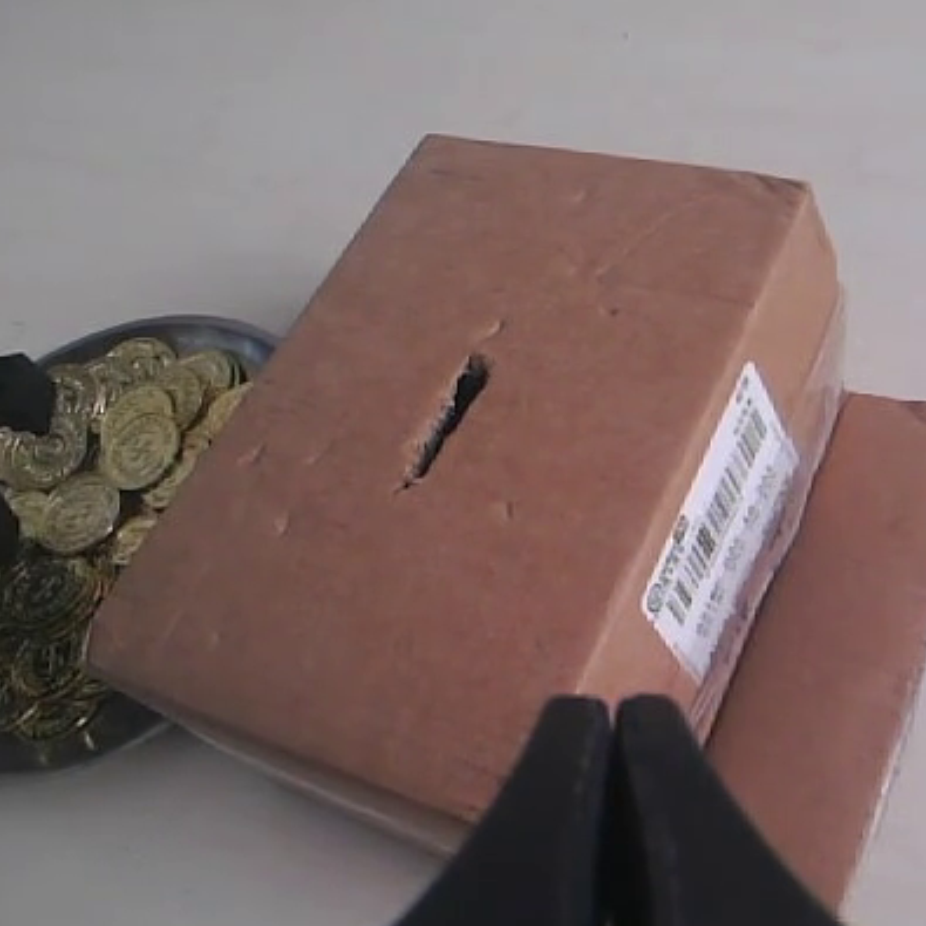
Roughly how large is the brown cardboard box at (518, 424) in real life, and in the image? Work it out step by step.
True size ≈ 19.3 cm
Opposite edges: (345, 796), (641, 163)
Apparent size = √((641 − 345)² + (796 − 163)²) = 699 px
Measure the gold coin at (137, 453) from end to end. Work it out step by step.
True size ≈ 3.4 cm
Opposite edges: (104, 475), (177, 428)
Apparent size = √((177 − 104)² + (475 − 428)²) = 87 px
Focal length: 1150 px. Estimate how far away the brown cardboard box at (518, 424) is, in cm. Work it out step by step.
Depth = focal length × true size ÷ apparent size = 1150 × 19.3 ÷ 699 = 31.8 cm
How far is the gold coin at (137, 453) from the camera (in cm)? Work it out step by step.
Depth = focal length × true size ÷ apparent size = 1150 × 3.4 ÷ 87 = 44.9 cm
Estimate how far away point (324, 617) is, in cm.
28.1
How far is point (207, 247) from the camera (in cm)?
54.2
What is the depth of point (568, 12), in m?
0.573
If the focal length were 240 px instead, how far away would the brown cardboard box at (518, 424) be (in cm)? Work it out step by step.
Depth = focal length × true size ÷ apparent size = 240 × 19.3 ÷ 699 = 6.6 cm
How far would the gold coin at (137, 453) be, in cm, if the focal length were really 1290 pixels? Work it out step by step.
Depth = focal length × true size ÷ apparent size = 1290 × 3.4 ÷ 87 = 50.4 cm
